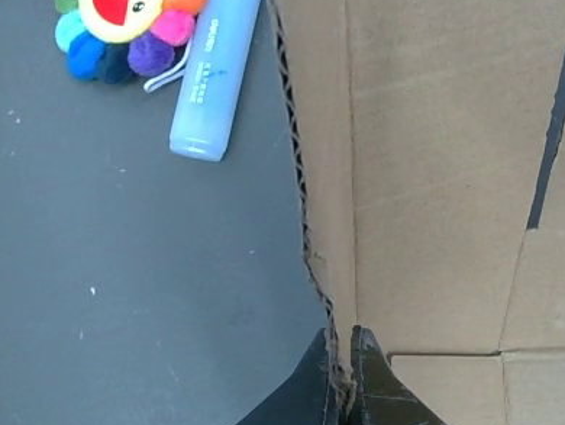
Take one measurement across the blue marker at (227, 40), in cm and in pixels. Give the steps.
Physical size ≈ 2.3 cm
Endpoints: (194, 33), (249, 46)
Size in pixels = sqrt((249 - 194)^2 + (46 - 33)^2) = 57 px
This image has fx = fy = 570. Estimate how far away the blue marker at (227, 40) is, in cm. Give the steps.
Distance = focal length * physical size / size in pixels = 570 * 2.3 / 57 = 23.0 cm
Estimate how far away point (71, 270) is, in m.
0.234
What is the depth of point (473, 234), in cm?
17.9
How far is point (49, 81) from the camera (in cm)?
24.7
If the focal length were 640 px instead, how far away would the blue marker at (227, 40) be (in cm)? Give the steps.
Distance = focal length * physical size / size in pixels = 640 * 2.3 / 57 = 25.8 cm
